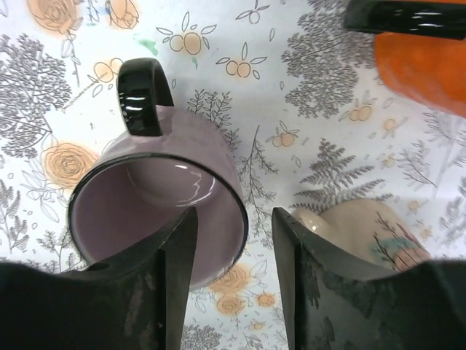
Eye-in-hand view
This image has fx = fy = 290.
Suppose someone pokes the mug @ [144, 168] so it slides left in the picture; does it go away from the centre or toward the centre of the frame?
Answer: away from the centre
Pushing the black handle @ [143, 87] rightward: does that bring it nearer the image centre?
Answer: yes
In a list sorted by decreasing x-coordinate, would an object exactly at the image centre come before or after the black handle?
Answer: before
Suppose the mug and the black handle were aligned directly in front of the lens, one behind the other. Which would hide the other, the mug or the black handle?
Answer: the black handle
